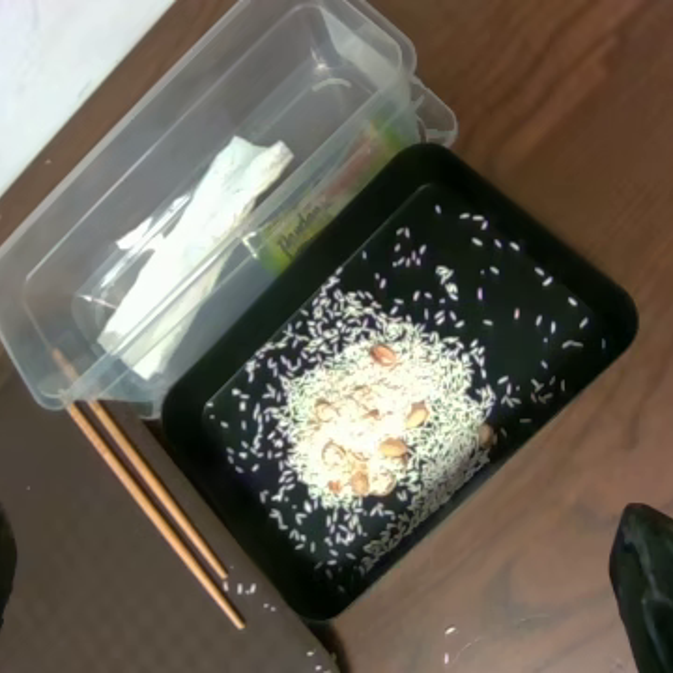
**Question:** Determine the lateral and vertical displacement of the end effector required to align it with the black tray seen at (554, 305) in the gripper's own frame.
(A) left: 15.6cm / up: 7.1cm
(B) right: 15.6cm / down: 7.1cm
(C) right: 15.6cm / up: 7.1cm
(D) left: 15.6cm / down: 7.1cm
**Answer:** B

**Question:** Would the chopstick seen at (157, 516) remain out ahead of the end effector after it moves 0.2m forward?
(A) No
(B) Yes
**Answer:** B

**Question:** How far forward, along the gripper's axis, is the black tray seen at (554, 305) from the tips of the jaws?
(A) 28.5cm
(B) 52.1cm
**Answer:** A

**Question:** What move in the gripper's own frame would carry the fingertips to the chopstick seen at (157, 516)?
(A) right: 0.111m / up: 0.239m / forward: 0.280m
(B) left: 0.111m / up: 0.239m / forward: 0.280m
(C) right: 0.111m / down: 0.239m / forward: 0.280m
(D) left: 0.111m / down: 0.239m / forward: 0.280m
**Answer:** D

